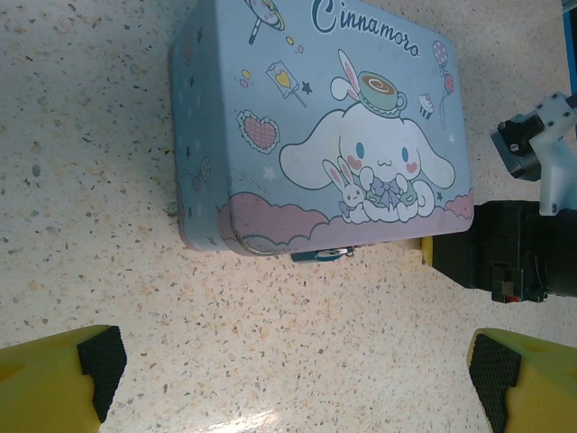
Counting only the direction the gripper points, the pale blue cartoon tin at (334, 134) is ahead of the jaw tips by 9.7 centimeters.
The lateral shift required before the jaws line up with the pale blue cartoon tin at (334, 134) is 1.8 centimeters to the right.
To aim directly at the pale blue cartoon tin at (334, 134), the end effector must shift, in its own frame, up.
